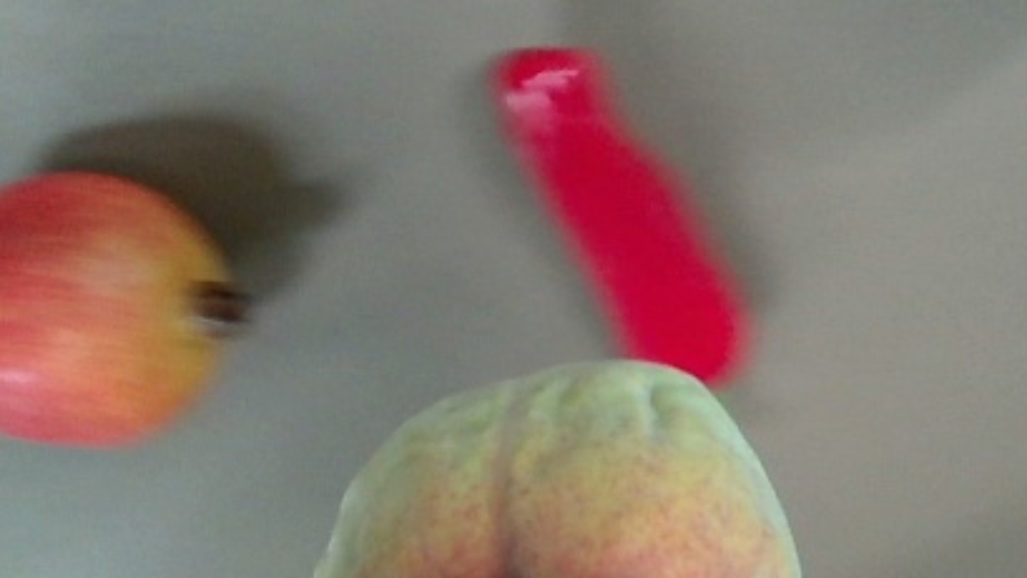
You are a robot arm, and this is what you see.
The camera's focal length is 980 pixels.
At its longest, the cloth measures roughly 121 mm.
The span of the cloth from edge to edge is 36 mm.
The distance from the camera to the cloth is 285 mm.
